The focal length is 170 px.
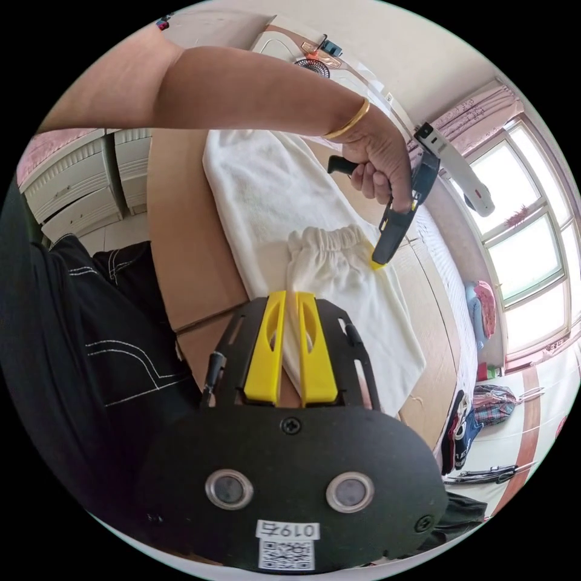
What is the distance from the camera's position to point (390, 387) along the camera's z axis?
26.2cm

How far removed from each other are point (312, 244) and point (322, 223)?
122mm

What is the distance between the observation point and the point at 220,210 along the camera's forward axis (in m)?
0.223

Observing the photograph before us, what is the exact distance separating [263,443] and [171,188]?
0.336 m

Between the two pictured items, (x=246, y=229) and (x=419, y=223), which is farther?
(x=419, y=223)

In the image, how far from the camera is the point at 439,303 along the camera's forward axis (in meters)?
0.598

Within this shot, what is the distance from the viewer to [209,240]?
0.709ft

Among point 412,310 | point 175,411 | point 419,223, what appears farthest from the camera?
point 419,223

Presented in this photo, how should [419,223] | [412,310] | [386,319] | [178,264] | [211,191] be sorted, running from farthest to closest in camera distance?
[419,223]
[412,310]
[386,319]
[211,191]
[178,264]

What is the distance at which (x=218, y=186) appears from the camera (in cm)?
22.4

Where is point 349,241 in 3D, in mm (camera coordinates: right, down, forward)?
(95, -90, 264)

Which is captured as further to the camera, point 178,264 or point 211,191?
point 211,191

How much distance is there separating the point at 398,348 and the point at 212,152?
0.538 meters

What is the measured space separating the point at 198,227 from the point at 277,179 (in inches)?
7.31

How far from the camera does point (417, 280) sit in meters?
0.518

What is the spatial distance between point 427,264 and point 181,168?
3.200 feet

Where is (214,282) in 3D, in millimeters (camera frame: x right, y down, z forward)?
(-100, -18, 205)

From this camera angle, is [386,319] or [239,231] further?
[386,319]

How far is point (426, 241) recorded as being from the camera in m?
0.917

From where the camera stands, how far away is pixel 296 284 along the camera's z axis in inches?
8.78

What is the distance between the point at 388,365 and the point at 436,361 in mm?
375

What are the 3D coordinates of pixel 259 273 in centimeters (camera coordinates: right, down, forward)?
(-4.3, -3.0, 22.1)

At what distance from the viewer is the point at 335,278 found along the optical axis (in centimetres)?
25.4
